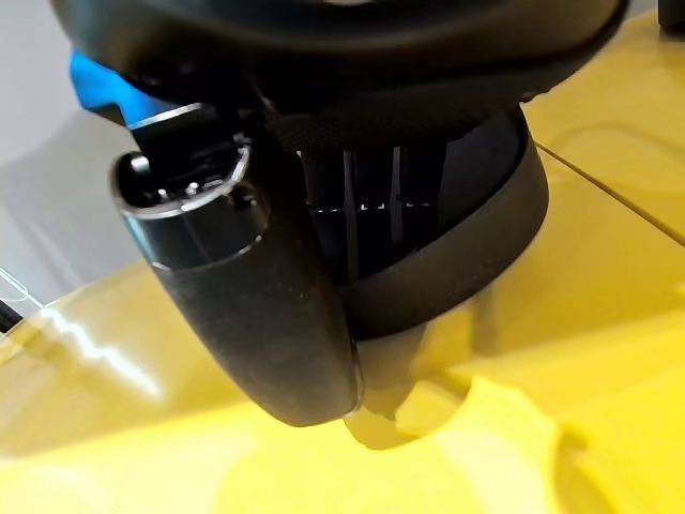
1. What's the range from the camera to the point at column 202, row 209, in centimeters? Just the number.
5.5
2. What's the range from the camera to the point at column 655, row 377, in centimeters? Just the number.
9.9
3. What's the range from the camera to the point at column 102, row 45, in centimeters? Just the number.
4.4
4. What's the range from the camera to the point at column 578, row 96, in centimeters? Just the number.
27.7
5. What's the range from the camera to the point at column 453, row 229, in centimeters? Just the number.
13.8
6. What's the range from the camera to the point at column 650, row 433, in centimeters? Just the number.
8.9
